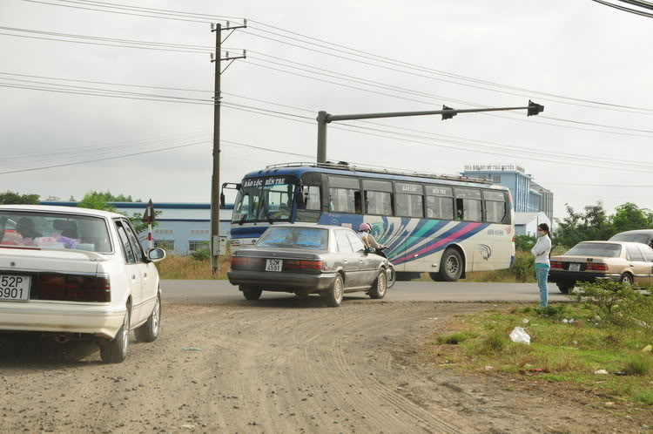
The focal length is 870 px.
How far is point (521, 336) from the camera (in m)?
11.398
